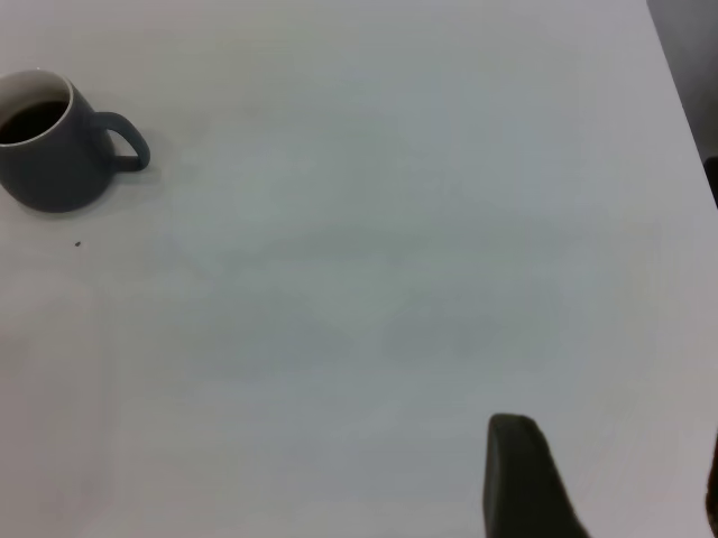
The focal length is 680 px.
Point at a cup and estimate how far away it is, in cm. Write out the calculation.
Location: (51, 157)
Edges: (75, 86), (75, 210)
Apparent size = 210 - 86 = 124 px
Actual size: about 10.4 cm
Distance from the camera = focal length * actual size / apparent size = 680 * 10.4 / 124 = 57.0 cm
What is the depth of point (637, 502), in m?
0.447
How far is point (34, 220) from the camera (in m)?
0.576
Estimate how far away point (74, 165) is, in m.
0.546
